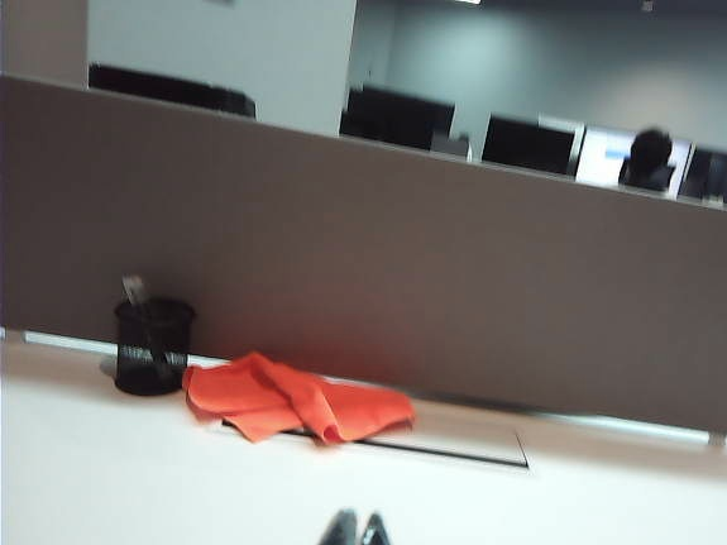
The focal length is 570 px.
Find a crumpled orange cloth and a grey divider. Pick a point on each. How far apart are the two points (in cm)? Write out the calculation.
Crumpled orange cloth: at (297, 398), depth ~ 72.0 cm
Grey divider: at (405, 280), depth ~ 74.7 cm
Difference across the image ~ 20.2 cm
Depth difference = 74.7 - 72.0 = 2.7 cm
Straight-line distance = sqrt(difference across the image**2 + depth difference**2) = sqrt(20.2**2 + 2.7**2) = 20.4 cm
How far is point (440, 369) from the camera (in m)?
0.80
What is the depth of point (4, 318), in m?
0.77
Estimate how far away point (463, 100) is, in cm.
476.3
